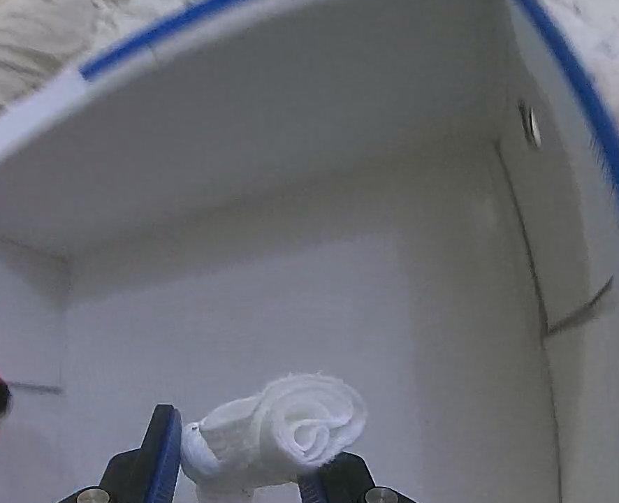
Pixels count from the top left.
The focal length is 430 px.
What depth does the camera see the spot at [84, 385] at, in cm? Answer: 26.6 cm
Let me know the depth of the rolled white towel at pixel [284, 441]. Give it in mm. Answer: 89 mm
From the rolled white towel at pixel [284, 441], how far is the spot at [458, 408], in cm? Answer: 13.2 cm
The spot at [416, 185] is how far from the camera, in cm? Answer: 23.3 cm
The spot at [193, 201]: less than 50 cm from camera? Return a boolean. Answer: true
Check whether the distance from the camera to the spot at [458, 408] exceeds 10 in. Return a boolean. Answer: false
